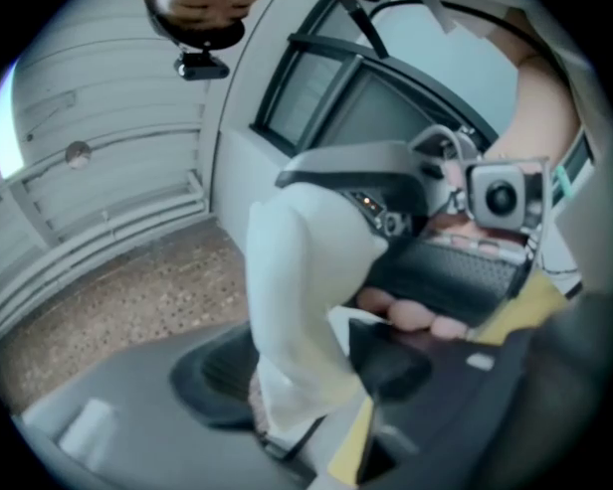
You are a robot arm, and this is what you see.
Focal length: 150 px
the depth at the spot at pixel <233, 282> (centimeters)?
147.6 cm.

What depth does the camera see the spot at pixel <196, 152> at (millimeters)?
1295 mm.

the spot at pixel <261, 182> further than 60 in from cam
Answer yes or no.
No.

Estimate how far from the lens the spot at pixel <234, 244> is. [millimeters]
1752 mm.

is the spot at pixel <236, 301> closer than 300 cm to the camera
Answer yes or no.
Yes.

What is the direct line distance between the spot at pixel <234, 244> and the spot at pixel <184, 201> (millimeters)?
750 mm.

